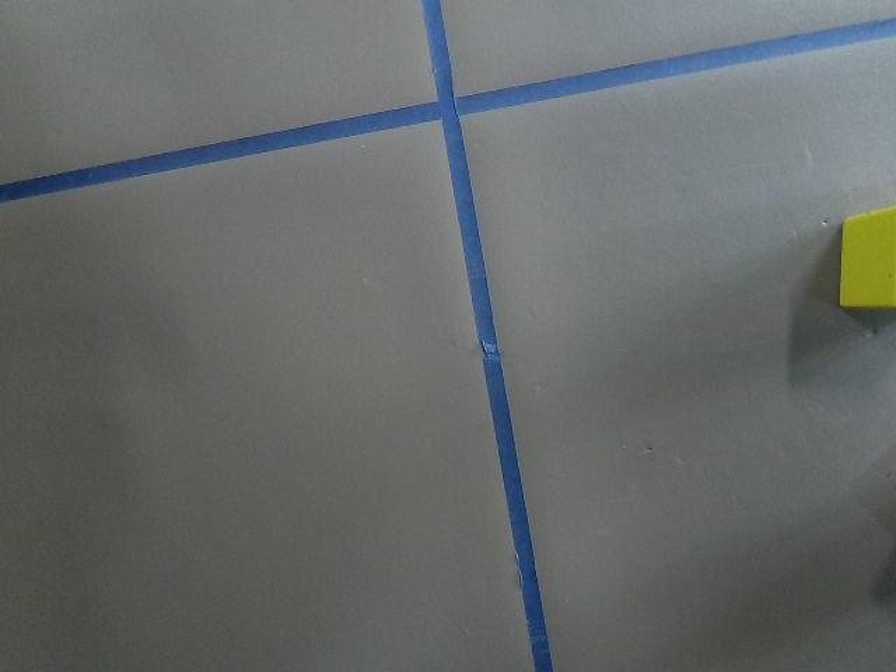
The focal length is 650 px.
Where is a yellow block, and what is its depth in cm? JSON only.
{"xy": [870, 234], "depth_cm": 32.2}
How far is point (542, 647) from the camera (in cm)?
36.4
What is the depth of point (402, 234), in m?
0.355
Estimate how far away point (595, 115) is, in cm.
34.9
